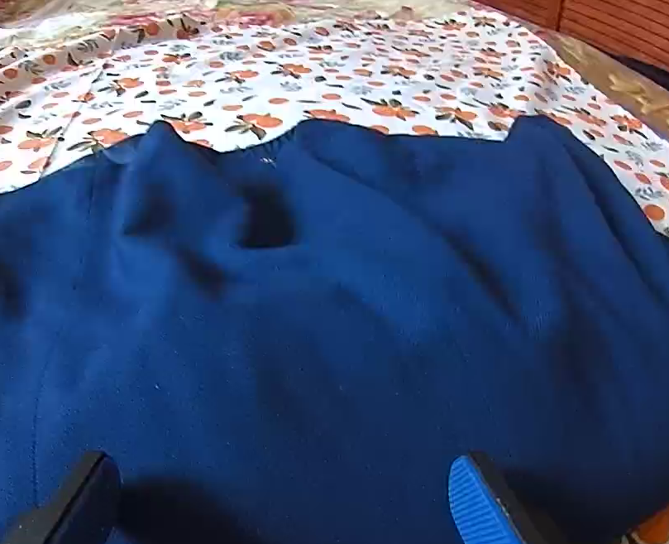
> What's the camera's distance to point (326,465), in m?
around 0.128m
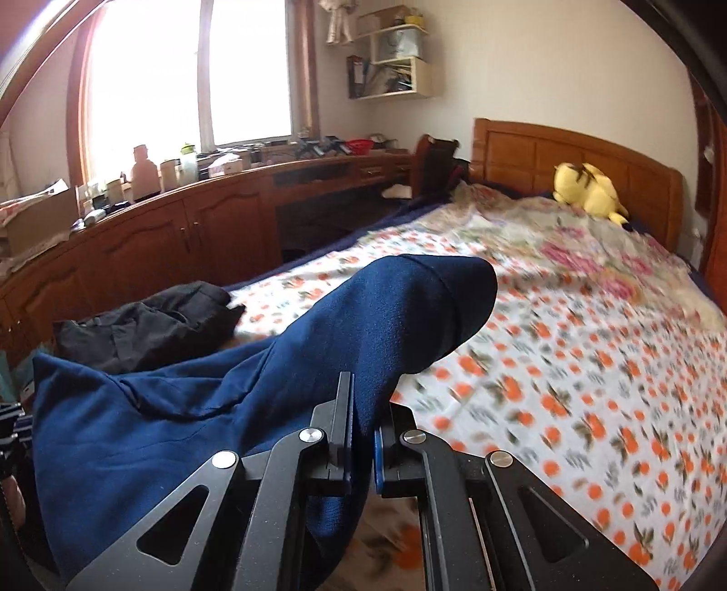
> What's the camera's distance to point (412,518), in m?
around 0.160m
